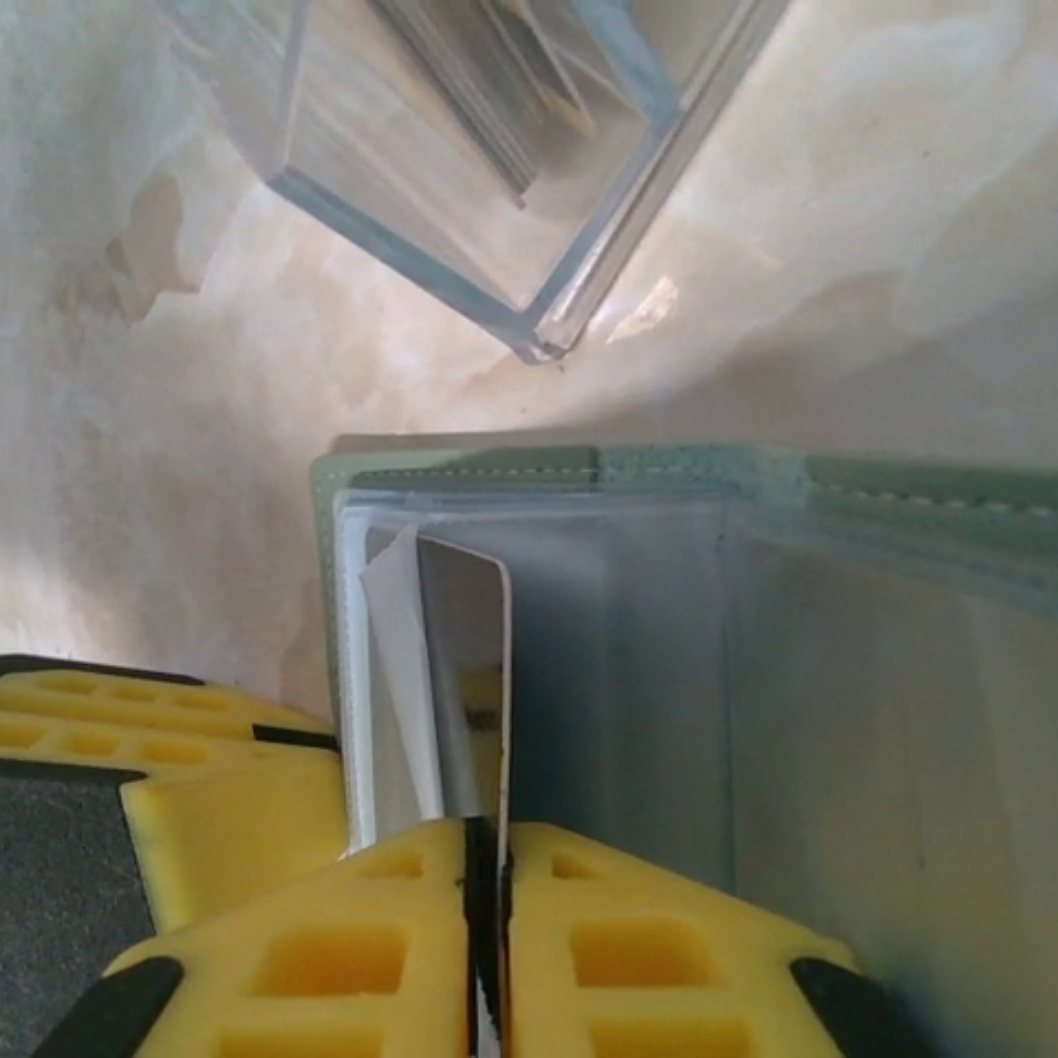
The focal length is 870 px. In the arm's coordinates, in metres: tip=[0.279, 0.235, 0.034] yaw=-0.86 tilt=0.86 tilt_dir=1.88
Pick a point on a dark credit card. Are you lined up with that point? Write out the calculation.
Dark credit card: at (470, 664)
Spot straight below the gripper: (578, 823)
Error right in the picture ≈ -0.011 m
Error up in the picture ≈ 0.019 m
Picture right, in the arm's axes = (cos(yaw), sin(yaw)) = (cos(-0.86), sin(-0.86)) = (0.652, -0.758)
Picture up, in the arm's axes = (-sin(yaw), cos(yaw)) = (0.758, 0.652)
Move = error right × picture right + error up × picture up = -0.011 × (0.652, -0.758) + 0.019 × (0.758, 0.652) = (0.007, 0.021) m
Target = tip + move = (0.279, 0.235) + (0.007, 0.021) = (0.286, 0.256) m
Length of the move = √(0.007² + 0.021²) = 0.022 m
Lined up (within 0.02 m)? 0.022 ≥ 0.02, so no
